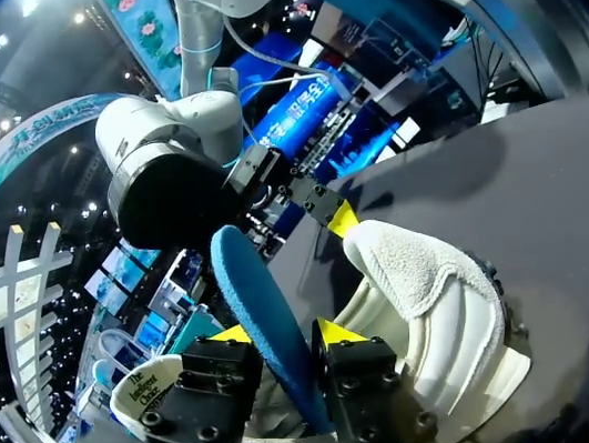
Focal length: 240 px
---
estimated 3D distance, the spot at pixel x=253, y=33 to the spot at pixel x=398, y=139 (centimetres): 256
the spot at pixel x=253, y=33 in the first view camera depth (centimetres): 260
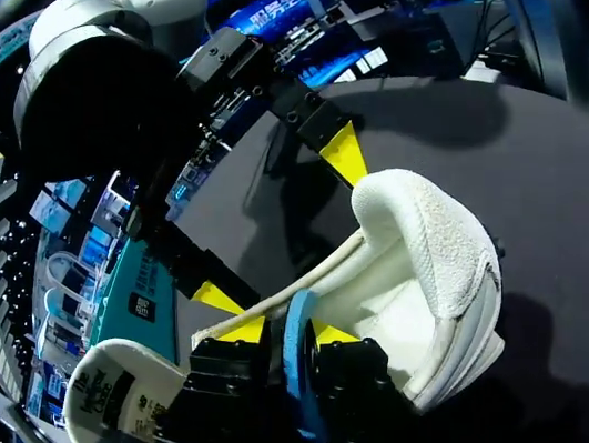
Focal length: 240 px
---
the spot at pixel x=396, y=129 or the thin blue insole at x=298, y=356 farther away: spot at pixel x=396, y=129
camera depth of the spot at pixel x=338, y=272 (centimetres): 11
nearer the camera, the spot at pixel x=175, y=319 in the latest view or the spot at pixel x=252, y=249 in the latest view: spot at pixel x=252, y=249 in the latest view
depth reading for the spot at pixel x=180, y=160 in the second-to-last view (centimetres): 12
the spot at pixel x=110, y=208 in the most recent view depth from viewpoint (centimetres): 450
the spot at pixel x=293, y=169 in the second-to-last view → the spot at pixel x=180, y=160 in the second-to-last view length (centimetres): 7
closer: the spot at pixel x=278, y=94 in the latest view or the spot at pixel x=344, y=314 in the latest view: spot at pixel x=278, y=94 in the latest view
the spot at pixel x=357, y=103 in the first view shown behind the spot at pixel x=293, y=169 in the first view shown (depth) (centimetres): 217
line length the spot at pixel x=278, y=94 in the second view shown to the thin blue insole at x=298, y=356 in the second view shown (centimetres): 11
